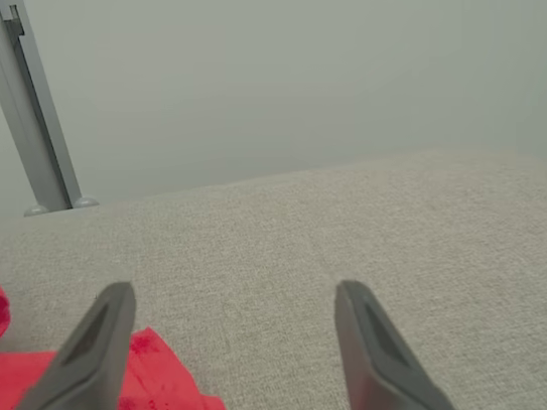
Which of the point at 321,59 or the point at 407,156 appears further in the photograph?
the point at 321,59

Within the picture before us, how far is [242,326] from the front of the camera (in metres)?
0.235

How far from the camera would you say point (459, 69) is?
0.765m

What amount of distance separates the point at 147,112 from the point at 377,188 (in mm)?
415

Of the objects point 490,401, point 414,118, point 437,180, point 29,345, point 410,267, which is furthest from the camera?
point 414,118

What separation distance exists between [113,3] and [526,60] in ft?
1.941

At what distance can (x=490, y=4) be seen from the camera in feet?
2.409

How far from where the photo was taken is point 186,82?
0.687 m

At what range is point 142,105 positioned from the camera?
686 mm

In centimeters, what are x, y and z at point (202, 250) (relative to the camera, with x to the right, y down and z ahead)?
(-4.5, 2.8, 30.8)

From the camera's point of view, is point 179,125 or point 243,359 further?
point 179,125

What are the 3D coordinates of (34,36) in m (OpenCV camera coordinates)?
(-0.303, -0.214, 0.622)

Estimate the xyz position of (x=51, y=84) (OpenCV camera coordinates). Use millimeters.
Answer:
(-294, -161, 649)

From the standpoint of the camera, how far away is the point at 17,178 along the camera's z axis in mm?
688

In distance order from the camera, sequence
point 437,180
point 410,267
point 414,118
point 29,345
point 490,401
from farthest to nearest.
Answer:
1. point 414,118
2. point 437,180
3. point 410,267
4. point 29,345
5. point 490,401

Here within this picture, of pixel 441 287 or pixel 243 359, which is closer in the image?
pixel 243 359

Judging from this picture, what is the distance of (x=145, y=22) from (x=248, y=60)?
0.469ft

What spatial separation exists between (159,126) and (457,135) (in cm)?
45.3

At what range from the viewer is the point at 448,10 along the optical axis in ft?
2.378

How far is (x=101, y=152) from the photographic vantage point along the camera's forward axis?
70.0 centimetres

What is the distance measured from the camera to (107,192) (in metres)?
0.726

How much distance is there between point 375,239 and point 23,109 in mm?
551

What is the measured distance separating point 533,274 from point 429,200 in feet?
0.331
